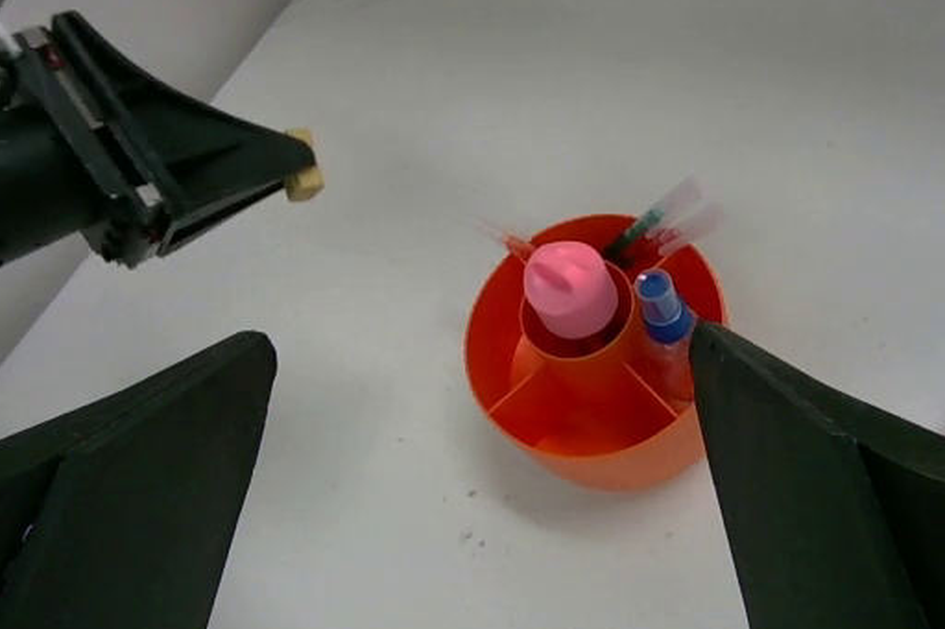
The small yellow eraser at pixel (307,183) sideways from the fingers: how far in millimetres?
Left by 91 mm.
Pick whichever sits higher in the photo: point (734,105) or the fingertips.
Point (734,105).
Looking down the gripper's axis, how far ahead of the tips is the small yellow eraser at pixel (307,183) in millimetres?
About 174 mm.
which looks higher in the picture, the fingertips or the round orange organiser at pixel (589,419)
The fingertips.
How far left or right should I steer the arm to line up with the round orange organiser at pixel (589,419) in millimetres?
Right by 56 mm.
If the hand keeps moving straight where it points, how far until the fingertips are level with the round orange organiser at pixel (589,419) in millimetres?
About 122 mm.
